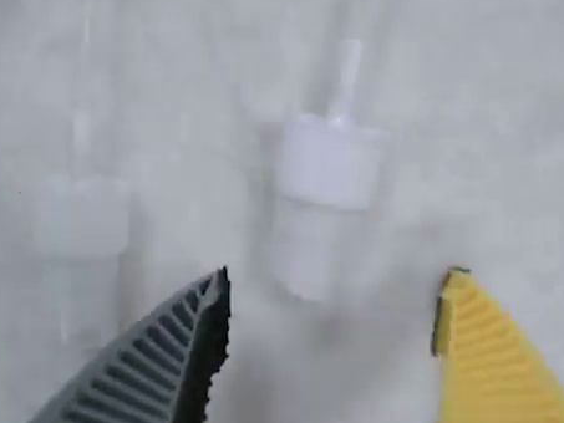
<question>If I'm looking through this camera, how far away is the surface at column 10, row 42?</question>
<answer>0.155m</answer>
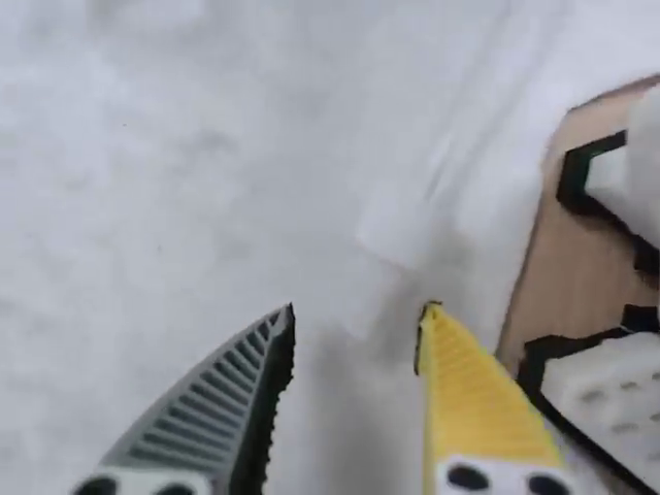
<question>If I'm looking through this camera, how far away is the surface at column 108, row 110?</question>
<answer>0.148m</answer>
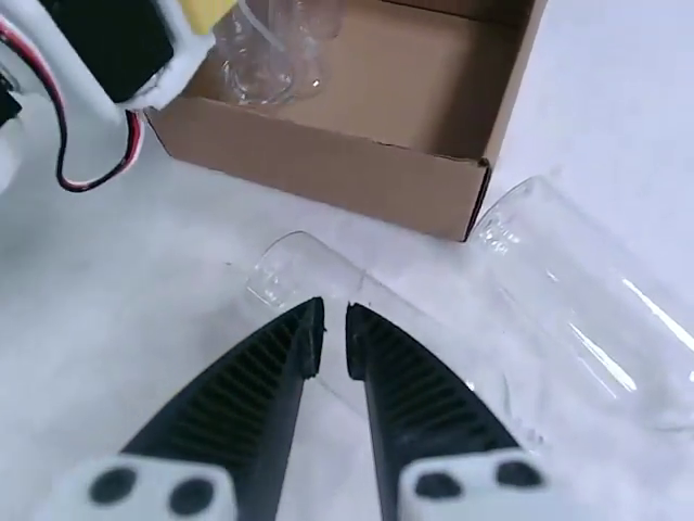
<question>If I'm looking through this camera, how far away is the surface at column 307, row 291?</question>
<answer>0.215m</answer>
